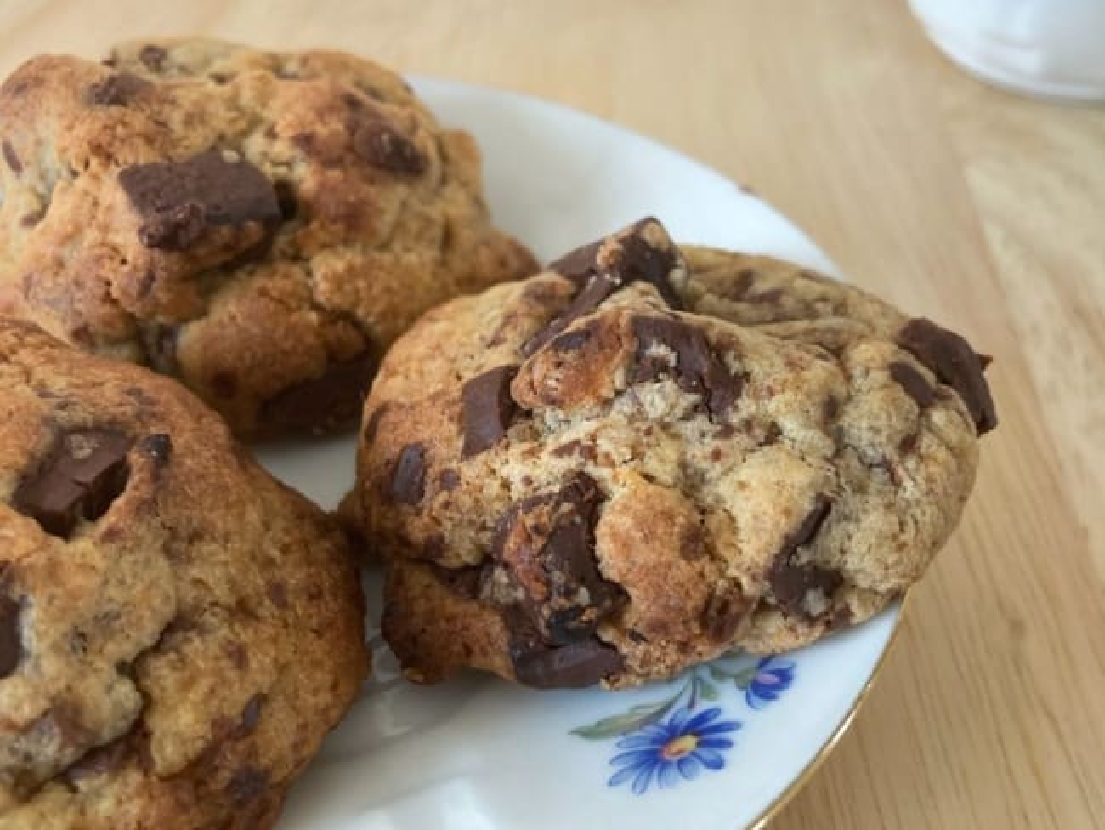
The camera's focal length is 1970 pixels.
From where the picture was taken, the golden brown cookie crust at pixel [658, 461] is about 25 centimetres away.
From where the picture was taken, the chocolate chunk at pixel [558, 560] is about 24 centimetres away.
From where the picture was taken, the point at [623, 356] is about 25 centimetres away.
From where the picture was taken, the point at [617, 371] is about 25 centimetres away.
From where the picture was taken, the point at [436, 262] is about 31 centimetres away.
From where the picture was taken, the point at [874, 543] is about 25 centimetres away.
